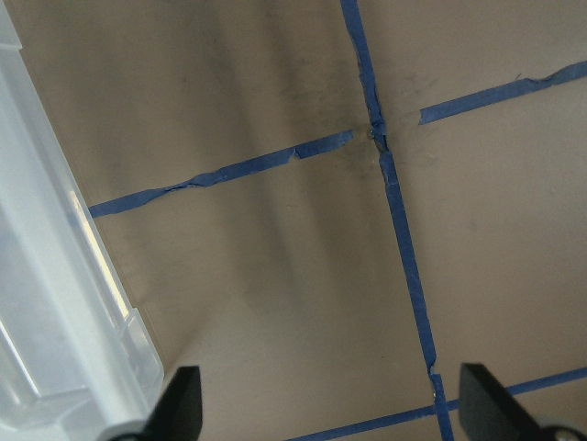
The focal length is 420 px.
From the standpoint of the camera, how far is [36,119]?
0.912 feet

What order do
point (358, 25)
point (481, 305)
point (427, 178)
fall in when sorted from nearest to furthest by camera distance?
point (358, 25) < point (427, 178) < point (481, 305)

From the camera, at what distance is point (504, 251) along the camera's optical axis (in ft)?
1.03

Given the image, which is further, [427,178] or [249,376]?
[249,376]

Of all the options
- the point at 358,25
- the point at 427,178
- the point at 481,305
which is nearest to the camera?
the point at 358,25

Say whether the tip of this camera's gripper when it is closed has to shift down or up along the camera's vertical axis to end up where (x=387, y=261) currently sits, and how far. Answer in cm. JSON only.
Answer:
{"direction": "up", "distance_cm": 2.8}

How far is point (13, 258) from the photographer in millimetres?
300

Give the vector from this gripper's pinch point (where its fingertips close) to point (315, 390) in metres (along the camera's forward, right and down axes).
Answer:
(0.189, 0.002, 0.082)

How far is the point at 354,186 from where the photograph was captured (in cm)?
29.8

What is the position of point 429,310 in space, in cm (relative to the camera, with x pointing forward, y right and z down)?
(32.8, 10.1, 7.2)

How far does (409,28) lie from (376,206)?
0.12m

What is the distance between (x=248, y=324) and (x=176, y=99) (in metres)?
0.17

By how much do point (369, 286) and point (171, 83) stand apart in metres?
0.20

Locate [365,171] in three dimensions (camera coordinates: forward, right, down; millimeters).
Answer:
(295, 46, -32)

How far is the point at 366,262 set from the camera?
315 millimetres

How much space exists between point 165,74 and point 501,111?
223 mm

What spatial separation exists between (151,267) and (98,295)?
0.142 feet

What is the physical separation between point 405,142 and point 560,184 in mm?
116

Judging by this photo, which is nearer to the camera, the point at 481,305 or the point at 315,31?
the point at 315,31

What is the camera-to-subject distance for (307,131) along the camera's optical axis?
0.940 feet

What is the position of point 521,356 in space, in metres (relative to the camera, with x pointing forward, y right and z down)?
(0.342, 0.180, 0.113)

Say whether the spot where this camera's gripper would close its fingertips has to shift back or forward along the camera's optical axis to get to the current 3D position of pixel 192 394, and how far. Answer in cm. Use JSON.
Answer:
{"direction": "back", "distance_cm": 2.5}

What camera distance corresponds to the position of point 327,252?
313 mm

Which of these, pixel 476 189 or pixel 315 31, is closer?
pixel 315 31

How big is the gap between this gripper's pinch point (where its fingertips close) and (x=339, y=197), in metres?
0.16

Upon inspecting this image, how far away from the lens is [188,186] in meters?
0.30

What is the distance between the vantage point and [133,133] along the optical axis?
0.28m
